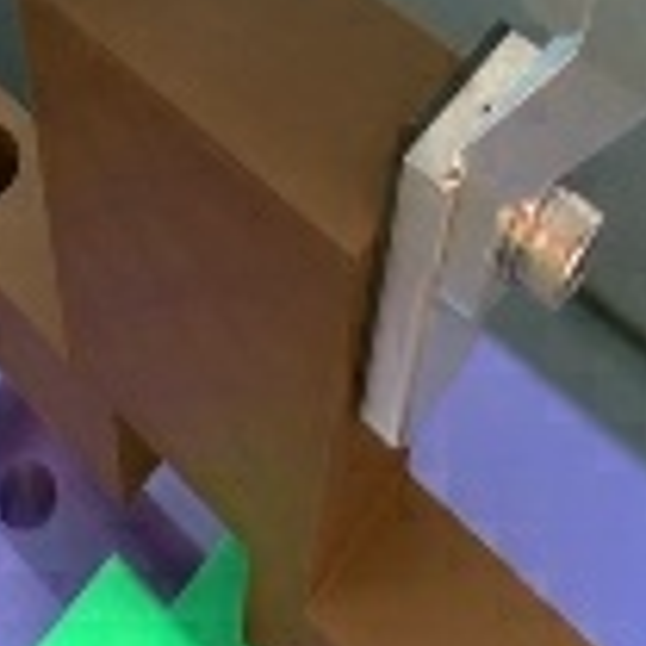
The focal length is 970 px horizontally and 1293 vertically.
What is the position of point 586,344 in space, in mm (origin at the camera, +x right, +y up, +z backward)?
(95, -7, -374)

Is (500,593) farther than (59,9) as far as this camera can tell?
Yes

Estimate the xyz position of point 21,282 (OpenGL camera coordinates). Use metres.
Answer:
(-0.061, 0.006, -0.192)

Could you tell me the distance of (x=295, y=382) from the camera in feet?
0.435

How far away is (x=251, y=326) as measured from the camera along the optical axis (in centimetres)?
13.3

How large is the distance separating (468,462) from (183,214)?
0.164m

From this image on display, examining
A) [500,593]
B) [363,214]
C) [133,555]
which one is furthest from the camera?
[133,555]

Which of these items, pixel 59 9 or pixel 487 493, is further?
pixel 487 493

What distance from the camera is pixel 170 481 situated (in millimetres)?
264

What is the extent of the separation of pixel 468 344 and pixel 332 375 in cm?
1.8

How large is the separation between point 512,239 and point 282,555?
65mm

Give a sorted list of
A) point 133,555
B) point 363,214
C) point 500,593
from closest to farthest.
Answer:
point 363,214, point 500,593, point 133,555

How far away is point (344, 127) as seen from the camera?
12.2 centimetres

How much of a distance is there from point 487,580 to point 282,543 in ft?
0.125

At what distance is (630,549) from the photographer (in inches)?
10.70

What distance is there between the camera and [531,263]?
11.6 centimetres

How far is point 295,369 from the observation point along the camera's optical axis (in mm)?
131

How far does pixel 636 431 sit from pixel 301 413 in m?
0.251

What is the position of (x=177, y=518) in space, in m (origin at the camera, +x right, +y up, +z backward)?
(-0.040, -0.040, -0.260)

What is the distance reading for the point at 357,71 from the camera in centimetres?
12.7

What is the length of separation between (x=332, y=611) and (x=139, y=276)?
0.056 metres

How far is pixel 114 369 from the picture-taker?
6.73 inches
